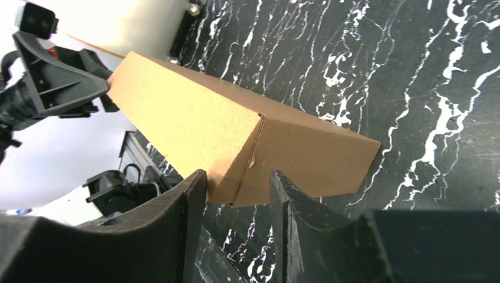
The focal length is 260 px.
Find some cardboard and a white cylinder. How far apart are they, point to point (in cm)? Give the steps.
Cardboard: pixel (221, 130), depth ≈ 16.5 cm
White cylinder: pixel (122, 26), depth ≈ 47.1 cm
Offset across the image ≈ 30.4 cm
Depth offset = 47.1 − 16.5 = 30.6 cm
Total distance = √(offset across the image² + depth offset²) = √(30.4² + 30.6²) = 43.1 cm
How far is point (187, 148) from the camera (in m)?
0.179
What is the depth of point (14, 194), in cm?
69.6
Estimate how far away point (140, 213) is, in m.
0.081
